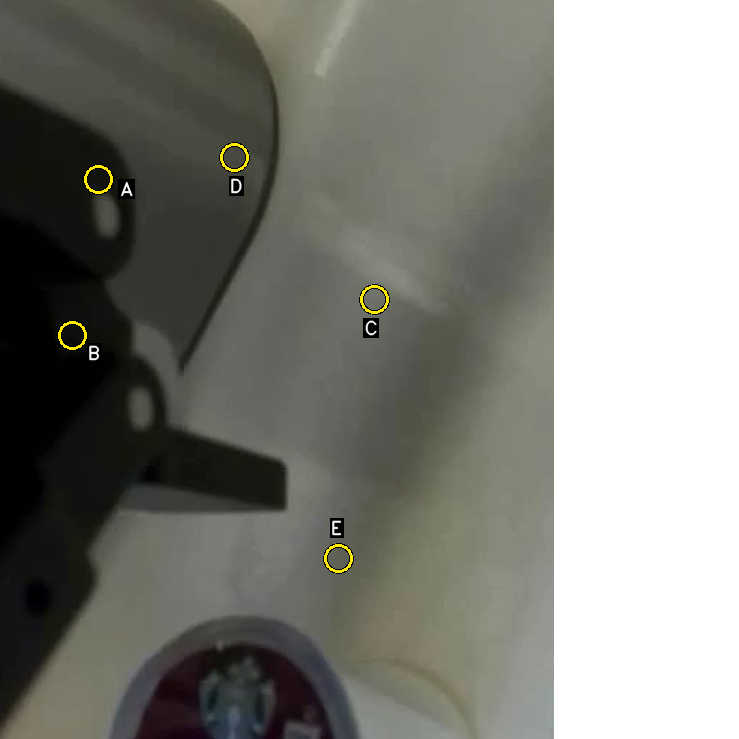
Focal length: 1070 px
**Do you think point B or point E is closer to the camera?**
Point B

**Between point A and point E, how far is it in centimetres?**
11.1 cm

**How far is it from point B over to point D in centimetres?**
11.9 cm

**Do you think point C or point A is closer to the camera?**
Point A

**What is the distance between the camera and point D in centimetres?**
22.8 cm

